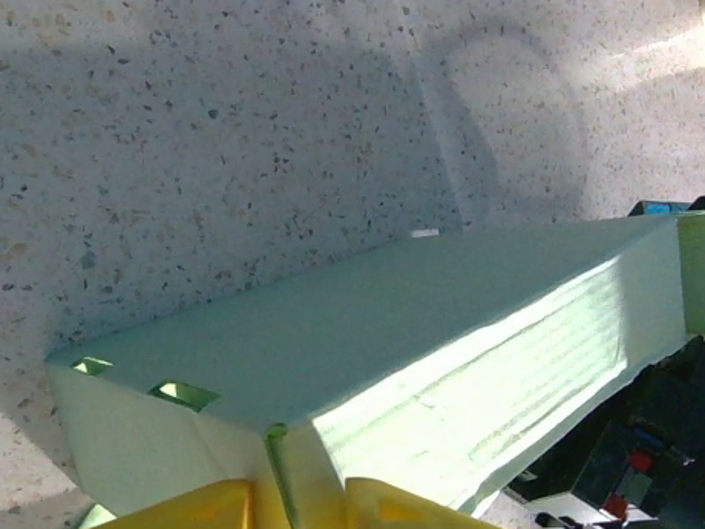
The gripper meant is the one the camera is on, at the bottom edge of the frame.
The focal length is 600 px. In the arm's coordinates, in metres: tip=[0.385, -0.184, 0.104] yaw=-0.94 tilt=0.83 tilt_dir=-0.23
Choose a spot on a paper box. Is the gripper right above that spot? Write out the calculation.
Paper box: pixel (409, 325)
Spot straight below the gripper: (294, 512)
Error right in the picture ≈ 0.036 m
Error up in the picture ≈ 0.028 m
Picture right, in the arm's axes = (cos(yaw), sin(yaw)) = (cos(-0.94), sin(-0.94)) = (0.590, -0.808)
Picture up, in the arm's axes = (-sin(yaw), cos(yaw)) = (0.808, 0.590)
Move = error right × picture right + error up × picture up = 0.036 × (0.590, -0.808) + 0.028 × (0.808, 0.590) = (0.044, -0.013) m
New position = tip + move = (0.385, -0.184) + (0.044, -0.013) = (0.429, -0.197) m
Length of the move = √(0.044² + (-0.013)²) = 0.046 m
Lined up (within 0.02 m)? 0.046 ≥ 0.02, so no
